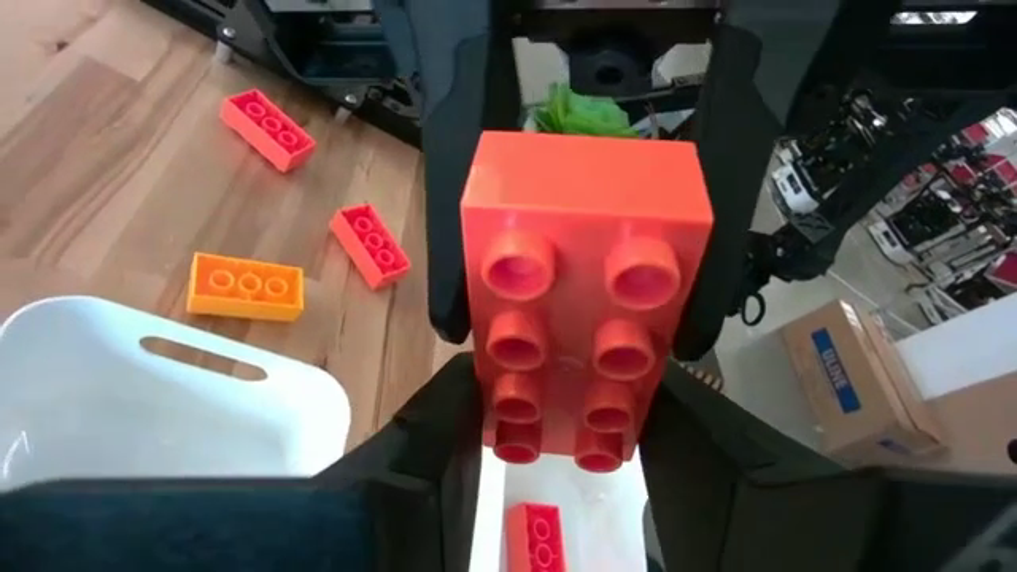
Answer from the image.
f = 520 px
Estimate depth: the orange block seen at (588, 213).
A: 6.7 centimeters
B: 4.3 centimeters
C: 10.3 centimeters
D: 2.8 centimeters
A: 6.7 centimeters
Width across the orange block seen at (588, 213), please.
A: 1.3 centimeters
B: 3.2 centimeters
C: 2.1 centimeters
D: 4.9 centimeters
B: 3.2 centimeters
